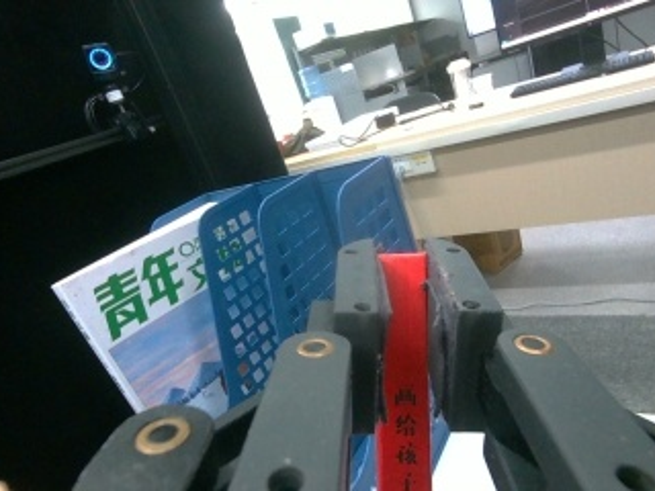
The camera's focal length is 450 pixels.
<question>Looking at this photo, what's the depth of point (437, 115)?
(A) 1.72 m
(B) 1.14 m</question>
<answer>(A)</answer>
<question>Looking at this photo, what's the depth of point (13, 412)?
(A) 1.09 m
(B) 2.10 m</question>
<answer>(A)</answer>
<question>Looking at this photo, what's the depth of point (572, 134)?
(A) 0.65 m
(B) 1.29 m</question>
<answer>(B)</answer>
